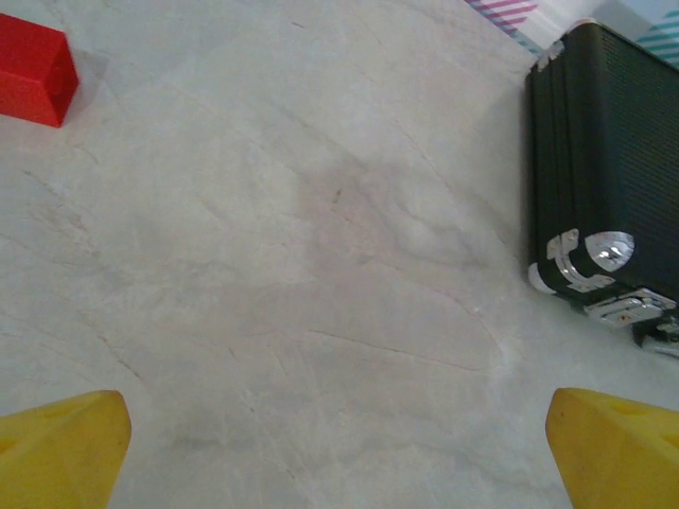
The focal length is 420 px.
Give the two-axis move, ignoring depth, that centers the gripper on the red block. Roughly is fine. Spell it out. one hundred thirty-three millimetres to the left / sixty-seven millimetres up
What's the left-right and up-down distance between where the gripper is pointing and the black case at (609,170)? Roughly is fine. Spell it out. one hundred fifty-four millimetres to the right / fourteen millimetres up
